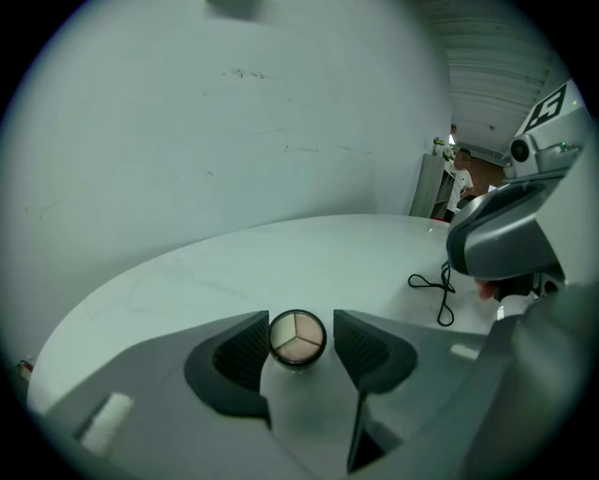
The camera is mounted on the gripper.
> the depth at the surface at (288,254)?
Approx. 8.9 inches
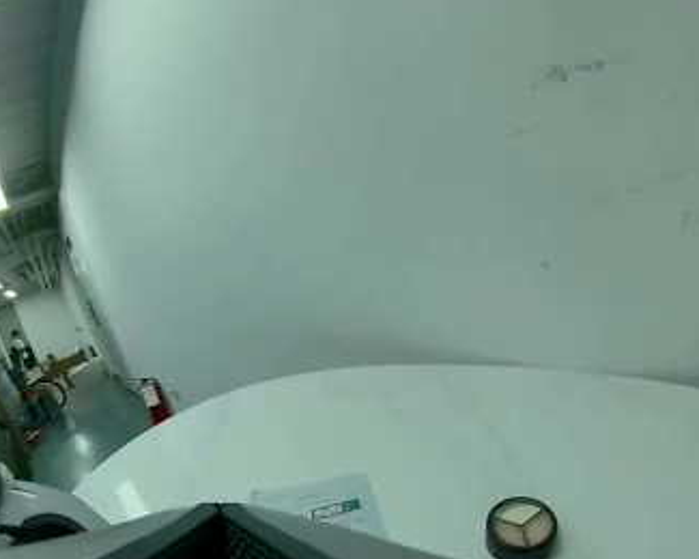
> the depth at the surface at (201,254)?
Approx. 33.9 inches
